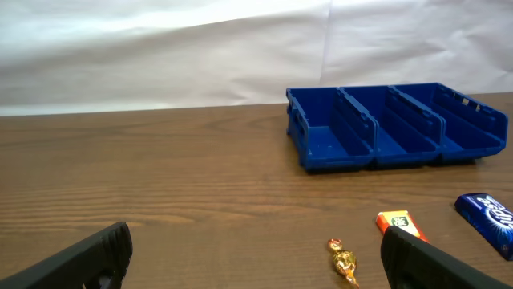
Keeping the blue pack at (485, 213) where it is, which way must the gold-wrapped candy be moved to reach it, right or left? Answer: right
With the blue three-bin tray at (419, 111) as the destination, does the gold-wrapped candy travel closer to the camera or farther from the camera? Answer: farther
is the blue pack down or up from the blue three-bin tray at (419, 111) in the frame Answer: down
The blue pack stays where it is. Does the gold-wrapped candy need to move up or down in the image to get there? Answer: up
